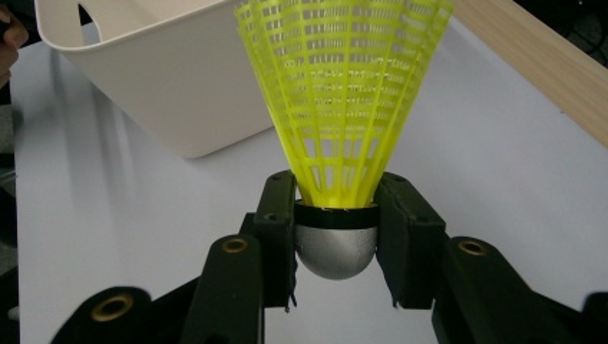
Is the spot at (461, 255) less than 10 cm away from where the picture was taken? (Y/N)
Y

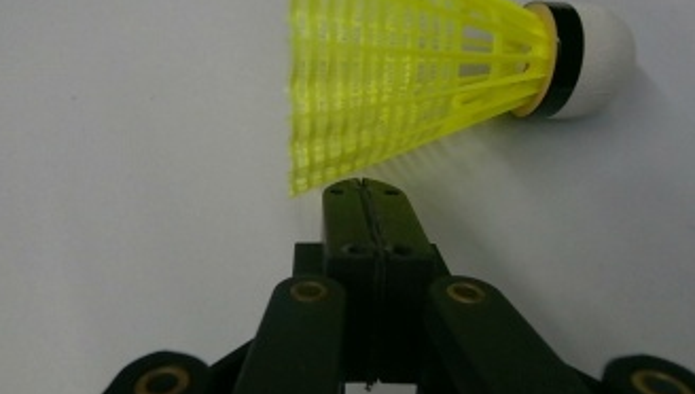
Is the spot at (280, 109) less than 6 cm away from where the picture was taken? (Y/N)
N

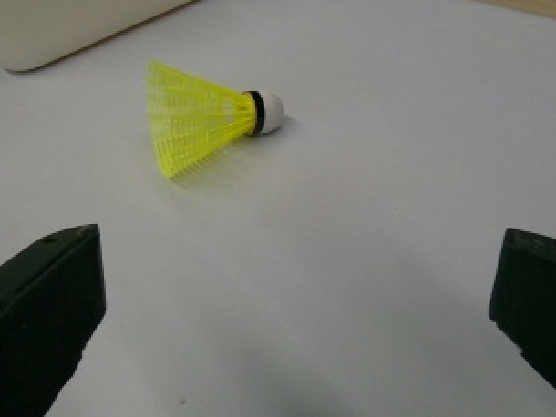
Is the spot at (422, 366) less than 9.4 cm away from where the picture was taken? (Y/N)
N

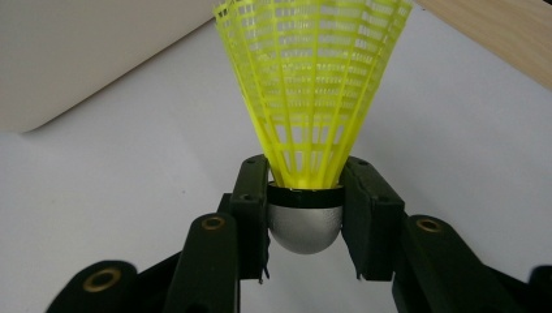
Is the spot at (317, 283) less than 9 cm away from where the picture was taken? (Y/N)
N

